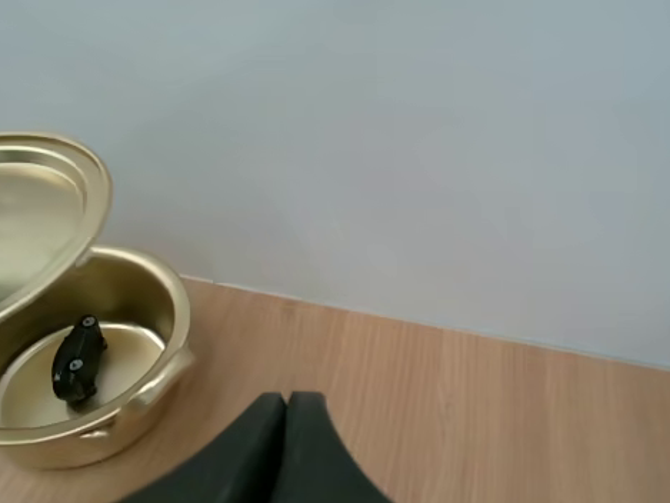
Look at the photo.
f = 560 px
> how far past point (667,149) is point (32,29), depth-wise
5.3 cm.
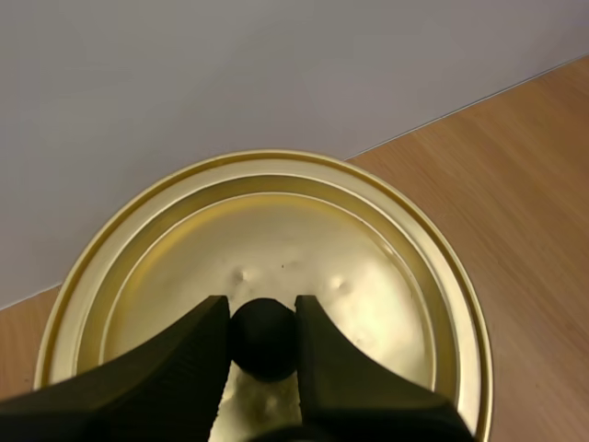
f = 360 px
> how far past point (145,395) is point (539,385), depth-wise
26.7 cm.
